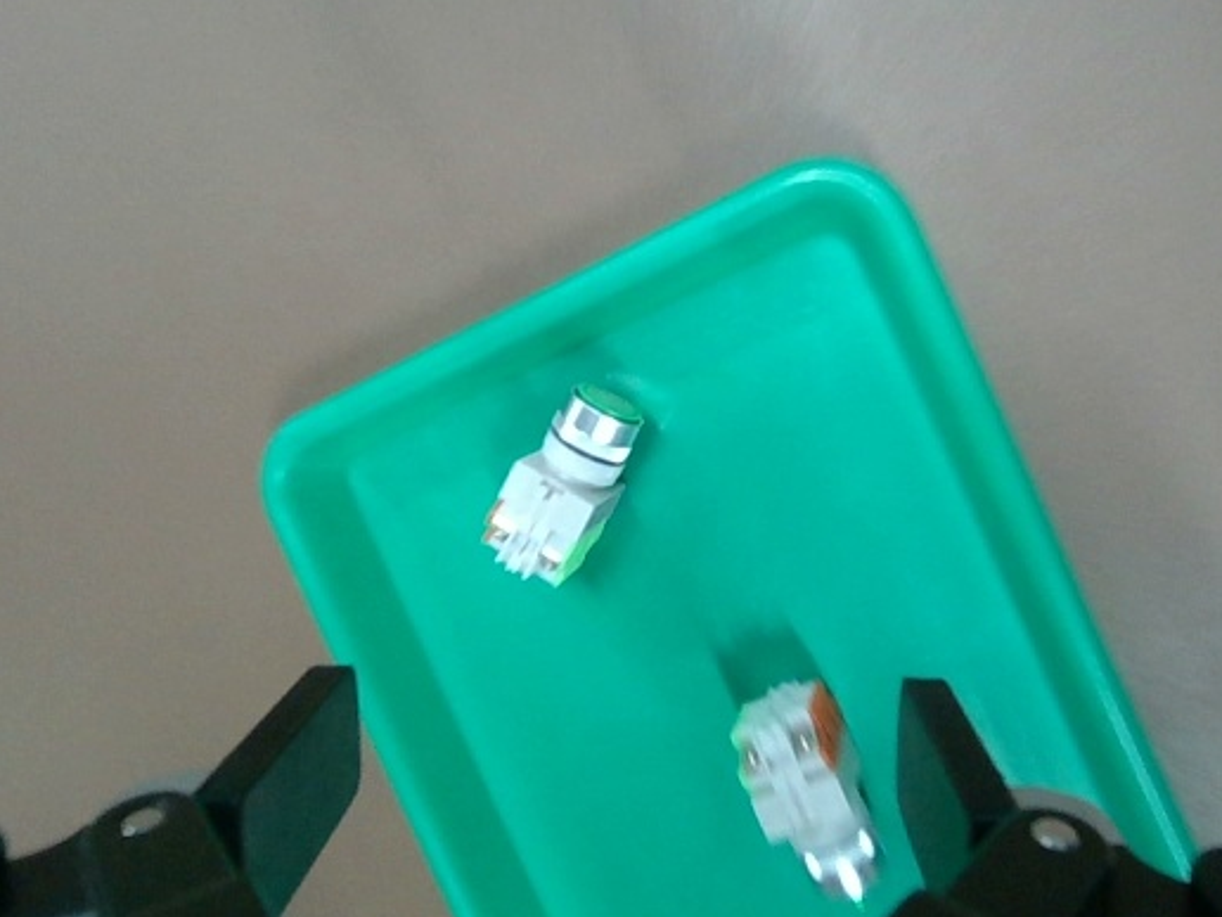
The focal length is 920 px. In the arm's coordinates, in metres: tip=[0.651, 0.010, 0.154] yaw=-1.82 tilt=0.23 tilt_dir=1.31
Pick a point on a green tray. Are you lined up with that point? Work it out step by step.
Green tray: pixel (830, 512)
Going straight down, the gripper lands at: (761, 523)
Error right in the image ≈ 0.024 m
Error up in the image ≈ 0.005 m
Image right, in the arm's axes = (cos(yaw), sin(yaw)) = (cos(-1.82), sin(-1.82)) = (-0.247, -0.969)
Image up, in the arm's axes = (-sin(yaw), cos(yaw)) = (0.969, -0.247)
Move = error right · image right + error up · image up = 0.024 · (-0.247, -0.969) + 0.005 · (0.969, -0.247) = (-0.001, -0.024) m
Goal = tip + move = (0.651, 0.010) + (-0.001, -0.024) = (0.650, -0.014) m
Distance to move = √((-0.001)² + (-0.024)²) = 0.024 m
Lined up (within 0.02 m)? 0.024 ≥ 0.02, so no
